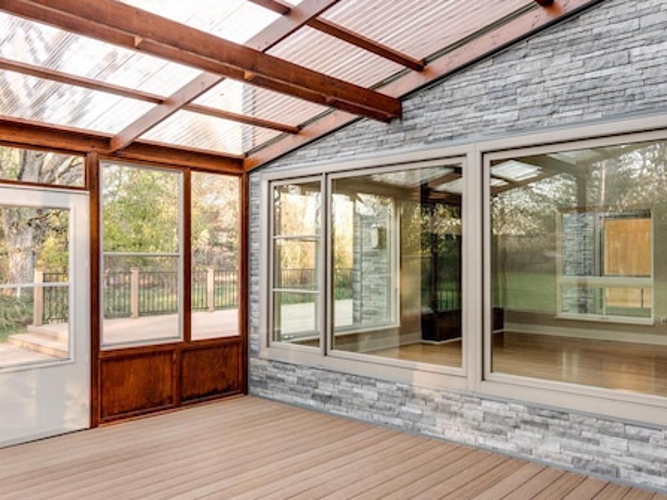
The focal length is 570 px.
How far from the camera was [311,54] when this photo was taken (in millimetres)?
4434

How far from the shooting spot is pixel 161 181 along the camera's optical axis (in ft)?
19.0

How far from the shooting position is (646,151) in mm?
3963

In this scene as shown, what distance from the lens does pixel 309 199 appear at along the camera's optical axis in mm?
6051

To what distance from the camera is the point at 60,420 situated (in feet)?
16.3

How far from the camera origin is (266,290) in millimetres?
6333

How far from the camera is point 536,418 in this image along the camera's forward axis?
14.1 feet

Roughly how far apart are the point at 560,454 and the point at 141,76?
410 centimetres

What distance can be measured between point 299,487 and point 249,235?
10.8ft

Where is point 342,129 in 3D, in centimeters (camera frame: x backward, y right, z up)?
(-568, 8, 119)

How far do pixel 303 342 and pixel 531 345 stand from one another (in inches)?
94.9

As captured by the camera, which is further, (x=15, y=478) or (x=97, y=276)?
(x=97, y=276)

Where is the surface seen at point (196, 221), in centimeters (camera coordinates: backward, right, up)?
(-606, -146, 30)

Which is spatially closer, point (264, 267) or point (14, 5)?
point (14, 5)

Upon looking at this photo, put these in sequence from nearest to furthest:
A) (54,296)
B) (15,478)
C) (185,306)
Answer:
(15,478) → (54,296) → (185,306)

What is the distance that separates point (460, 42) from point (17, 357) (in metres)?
4.47

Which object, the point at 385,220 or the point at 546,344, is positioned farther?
the point at 385,220

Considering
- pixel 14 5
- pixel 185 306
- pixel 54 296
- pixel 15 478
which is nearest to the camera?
pixel 14 5

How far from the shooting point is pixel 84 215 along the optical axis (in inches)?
203

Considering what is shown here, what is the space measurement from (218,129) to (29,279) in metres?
2.17

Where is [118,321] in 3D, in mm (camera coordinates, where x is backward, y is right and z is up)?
(-5422, -2061, -686)

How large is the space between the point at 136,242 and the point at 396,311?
8.69ft

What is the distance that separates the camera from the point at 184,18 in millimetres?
3578
